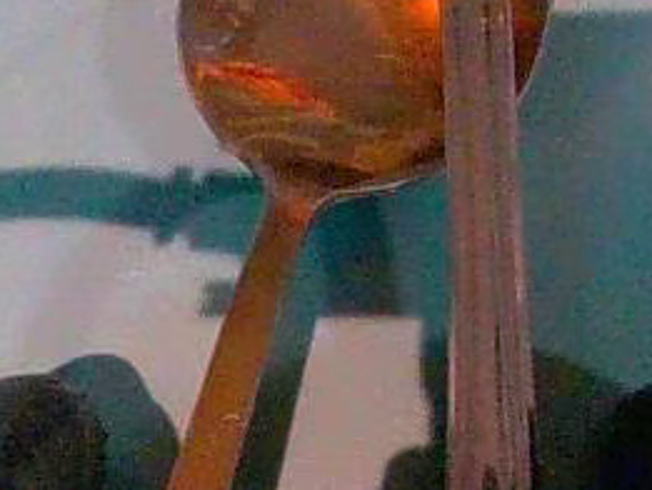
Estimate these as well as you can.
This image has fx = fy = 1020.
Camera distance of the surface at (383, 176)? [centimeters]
The distance between the camera and the surface at (383, 176) comes out to 10.5cm.
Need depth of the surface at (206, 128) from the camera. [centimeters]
From where the picture was taken, the surface at (206, 128) is about 11.7cm away.
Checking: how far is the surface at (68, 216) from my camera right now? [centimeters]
The distance from the camera to the surface at (68, 216) is 11.2cm.
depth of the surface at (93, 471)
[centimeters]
The surface at (93, 471) is at a depth of 9.6cm.
